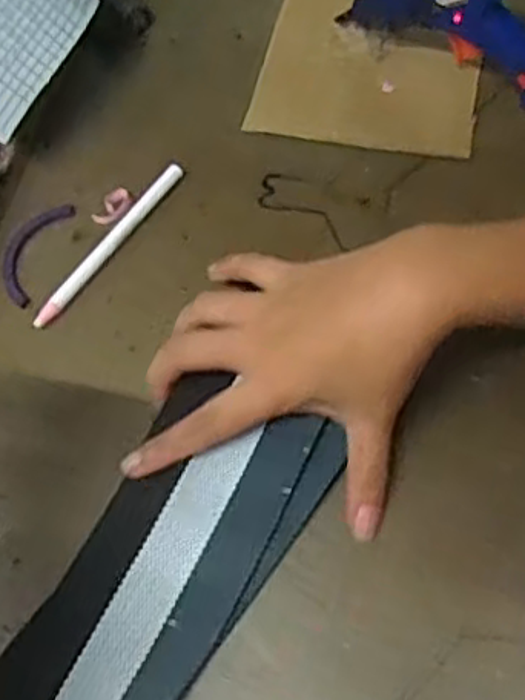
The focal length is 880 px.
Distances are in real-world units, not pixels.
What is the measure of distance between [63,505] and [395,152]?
26.8 cm

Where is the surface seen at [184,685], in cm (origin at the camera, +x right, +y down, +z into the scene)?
(-3.3, 14.4, 39.9)

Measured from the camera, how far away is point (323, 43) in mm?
546

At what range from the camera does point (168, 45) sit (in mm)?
564

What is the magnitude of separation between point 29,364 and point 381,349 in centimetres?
19.9

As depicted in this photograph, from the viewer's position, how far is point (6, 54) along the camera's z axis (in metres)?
0.46

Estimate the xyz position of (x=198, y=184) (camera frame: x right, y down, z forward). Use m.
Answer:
(-0.037, -0.096, 0.509)

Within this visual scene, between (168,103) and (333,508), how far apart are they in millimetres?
273

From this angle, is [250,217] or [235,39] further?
[235,39]

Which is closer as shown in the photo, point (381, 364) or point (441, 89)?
point (381, 364)

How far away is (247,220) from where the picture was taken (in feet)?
1.64

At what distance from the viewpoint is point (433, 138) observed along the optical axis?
509 millimetres

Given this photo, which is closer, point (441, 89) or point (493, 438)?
point (493, 438)

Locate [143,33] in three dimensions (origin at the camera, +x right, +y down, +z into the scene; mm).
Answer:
(-78, -209, 567)

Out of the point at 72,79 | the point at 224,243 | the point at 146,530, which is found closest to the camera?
the point at 146,530

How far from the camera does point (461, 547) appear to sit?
16.27 inches

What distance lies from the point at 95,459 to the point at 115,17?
0.965ft

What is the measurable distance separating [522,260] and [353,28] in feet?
0.78

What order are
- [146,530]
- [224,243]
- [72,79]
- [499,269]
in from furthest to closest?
1. [72,79]
2. [224,243]
3. [146,530]
4. [499,269]

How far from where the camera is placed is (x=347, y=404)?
394 mm

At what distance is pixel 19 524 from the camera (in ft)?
1.44

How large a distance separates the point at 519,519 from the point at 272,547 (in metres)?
0.11

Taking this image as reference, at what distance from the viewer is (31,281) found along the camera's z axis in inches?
19.42
